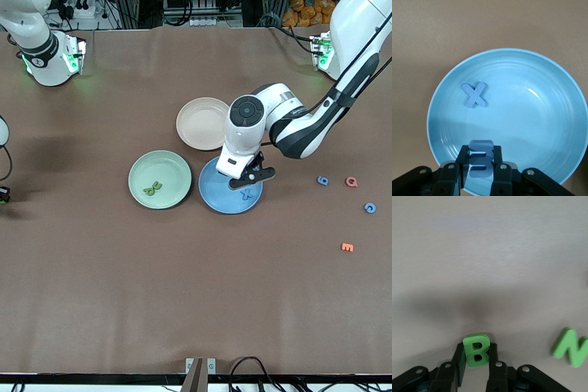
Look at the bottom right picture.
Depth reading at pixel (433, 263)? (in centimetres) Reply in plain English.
Somewhere near 14.6 centimetres.
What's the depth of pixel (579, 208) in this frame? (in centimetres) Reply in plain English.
14.4 centimetres from the camera.
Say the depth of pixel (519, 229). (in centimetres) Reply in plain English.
The depth is 14.5 centimetres.
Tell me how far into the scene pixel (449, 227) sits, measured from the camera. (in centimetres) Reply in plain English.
14.3 centimetres.
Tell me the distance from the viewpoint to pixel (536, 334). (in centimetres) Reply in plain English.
Roughly 15.6 centimetres.
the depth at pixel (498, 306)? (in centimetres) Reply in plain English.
The camera is 15.2 centimetres from pixel (498, 306).
